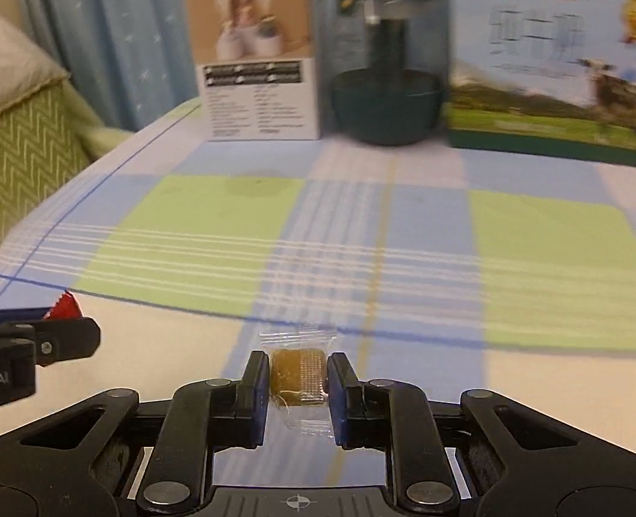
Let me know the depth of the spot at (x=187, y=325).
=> 27.5 centimetres
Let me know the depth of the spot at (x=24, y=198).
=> 91.5 centimetres
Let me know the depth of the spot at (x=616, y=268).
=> 28.1 centimetres
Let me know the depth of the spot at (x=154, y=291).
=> 30.2 centimetres
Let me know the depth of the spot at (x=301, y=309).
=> 28.1 centimetres
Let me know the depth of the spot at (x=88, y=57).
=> 110.5 centimetres
